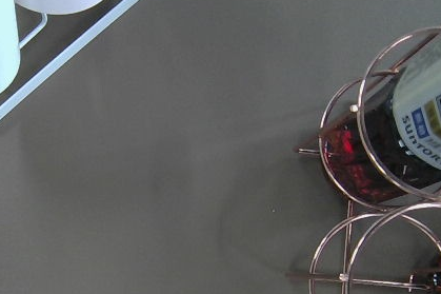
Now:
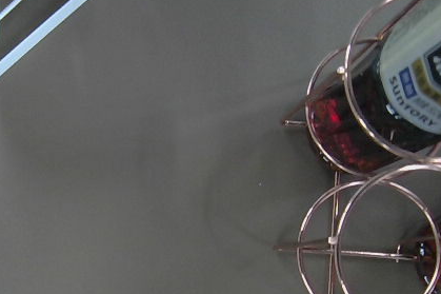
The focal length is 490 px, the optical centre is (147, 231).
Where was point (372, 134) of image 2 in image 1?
[383, 171]
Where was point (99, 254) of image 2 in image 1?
[112, 277]
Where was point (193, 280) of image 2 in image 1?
out of view
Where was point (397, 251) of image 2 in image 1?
[410, 280]
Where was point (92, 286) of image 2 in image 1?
out of view
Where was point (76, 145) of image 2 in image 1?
[92, 170]
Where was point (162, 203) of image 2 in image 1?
[175, 229]
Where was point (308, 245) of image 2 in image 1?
[320, 275]
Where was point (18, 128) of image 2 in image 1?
[36, 152]
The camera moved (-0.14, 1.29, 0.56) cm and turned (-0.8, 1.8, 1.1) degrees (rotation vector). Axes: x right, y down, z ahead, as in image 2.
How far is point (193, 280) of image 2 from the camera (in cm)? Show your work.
Same point in image 1: out of view, so can't triangulate
Depth ≈ 34.7 cm
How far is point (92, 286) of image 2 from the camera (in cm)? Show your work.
Same point in image 1: out of view, so can't triangulate
Depth ≈ 34.7 cm
